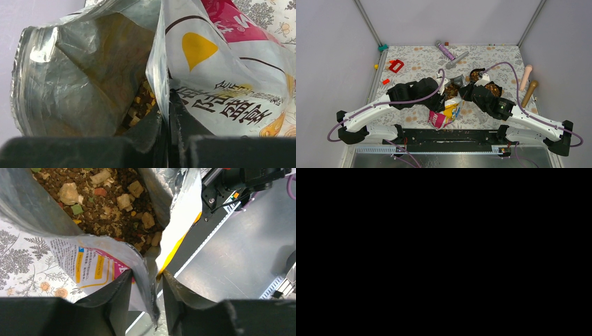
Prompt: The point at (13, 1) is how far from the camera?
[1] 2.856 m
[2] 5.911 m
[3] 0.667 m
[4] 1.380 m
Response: [3] 0.667 m

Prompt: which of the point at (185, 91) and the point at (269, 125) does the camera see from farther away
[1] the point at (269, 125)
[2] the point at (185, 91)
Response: [1] the point at (269, 125)

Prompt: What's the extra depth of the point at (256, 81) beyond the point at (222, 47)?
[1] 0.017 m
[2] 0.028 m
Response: [2] 0.028 m

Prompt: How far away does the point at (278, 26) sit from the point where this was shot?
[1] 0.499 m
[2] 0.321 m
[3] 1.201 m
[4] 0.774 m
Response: [2] 0.321 m

